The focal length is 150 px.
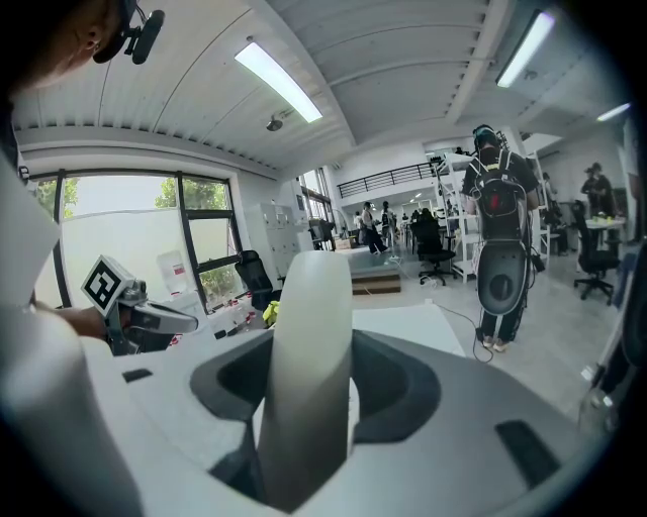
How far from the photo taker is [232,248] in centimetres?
262.4

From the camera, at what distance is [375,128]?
220.5 cm

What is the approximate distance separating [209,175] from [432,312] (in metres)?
3.264

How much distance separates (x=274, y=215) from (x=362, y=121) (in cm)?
225.9

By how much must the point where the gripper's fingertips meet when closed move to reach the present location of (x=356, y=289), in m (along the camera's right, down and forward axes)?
(0.703, 0.474, 2.475)

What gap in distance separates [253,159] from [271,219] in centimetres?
140.8

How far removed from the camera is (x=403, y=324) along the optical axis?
0.466 metres

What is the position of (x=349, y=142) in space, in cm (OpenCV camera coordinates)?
(63.5, -224.8, 249.1)

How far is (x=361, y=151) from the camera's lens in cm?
267.4

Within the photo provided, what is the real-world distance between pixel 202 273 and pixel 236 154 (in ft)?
7.025

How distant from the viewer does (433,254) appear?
84.18 inches

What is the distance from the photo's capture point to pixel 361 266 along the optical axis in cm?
352.4

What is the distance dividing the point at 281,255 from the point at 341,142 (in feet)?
8.127

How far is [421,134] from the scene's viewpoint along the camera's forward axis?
2.100m

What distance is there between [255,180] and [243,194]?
52.7 cm

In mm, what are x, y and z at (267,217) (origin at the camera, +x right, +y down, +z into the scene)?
(-809, -689, 2411)

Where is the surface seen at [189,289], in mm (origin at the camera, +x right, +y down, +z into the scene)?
(-1423, 339, 1409)

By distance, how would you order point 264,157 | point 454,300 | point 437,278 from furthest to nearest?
point 264,157
point 437,278
point 454,300

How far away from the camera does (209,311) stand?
194.9cm

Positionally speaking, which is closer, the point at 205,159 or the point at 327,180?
the point at 205,159

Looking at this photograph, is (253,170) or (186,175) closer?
(186,175)

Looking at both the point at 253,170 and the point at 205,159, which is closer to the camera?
the point at 205,159

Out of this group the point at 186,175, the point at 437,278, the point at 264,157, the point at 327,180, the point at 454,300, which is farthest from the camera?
the point at 327,180

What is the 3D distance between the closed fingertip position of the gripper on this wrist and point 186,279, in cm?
193.3

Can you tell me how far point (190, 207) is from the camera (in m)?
1.907

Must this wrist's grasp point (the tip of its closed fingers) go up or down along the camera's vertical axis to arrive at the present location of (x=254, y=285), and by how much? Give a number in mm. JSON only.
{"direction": "down", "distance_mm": 291}

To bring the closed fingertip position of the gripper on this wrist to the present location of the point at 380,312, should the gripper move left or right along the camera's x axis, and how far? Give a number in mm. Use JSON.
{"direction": "right", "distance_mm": 273}
